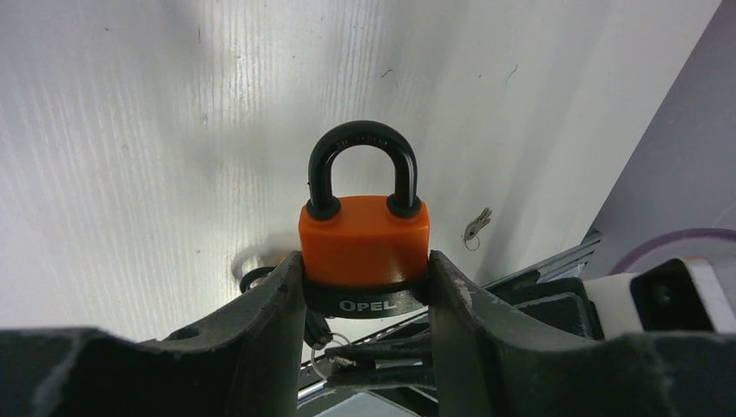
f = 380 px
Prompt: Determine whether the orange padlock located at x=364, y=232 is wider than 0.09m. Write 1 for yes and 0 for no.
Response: 0

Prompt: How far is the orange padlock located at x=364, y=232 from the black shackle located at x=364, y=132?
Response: About 3.1cm

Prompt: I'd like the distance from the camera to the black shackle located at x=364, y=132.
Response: About 10.0cm

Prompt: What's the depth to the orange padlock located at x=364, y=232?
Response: About 11.5cm

